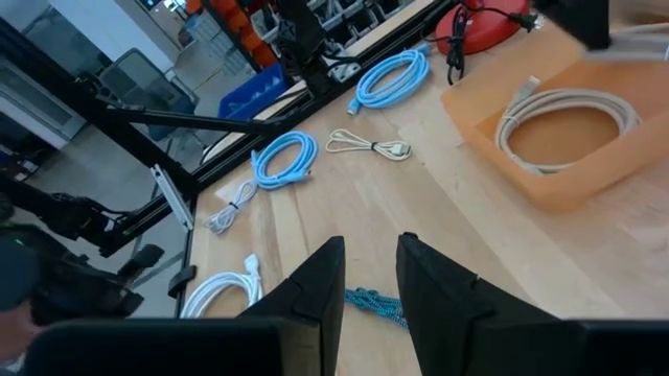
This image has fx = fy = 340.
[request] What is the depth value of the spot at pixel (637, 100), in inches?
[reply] 13.6 in.
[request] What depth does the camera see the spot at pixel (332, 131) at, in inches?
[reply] It's 24.3 in away.
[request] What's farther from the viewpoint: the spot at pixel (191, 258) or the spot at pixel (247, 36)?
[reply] It would be the spot at pixel (247, 36).
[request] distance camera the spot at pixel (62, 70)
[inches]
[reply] Somewhere near 21.9 in.
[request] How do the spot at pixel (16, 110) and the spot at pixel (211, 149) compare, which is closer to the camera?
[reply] Pretty sure it's the spot at pixel (211, 149).
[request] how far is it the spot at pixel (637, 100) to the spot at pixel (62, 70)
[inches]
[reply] Estimated: 31.4 in.
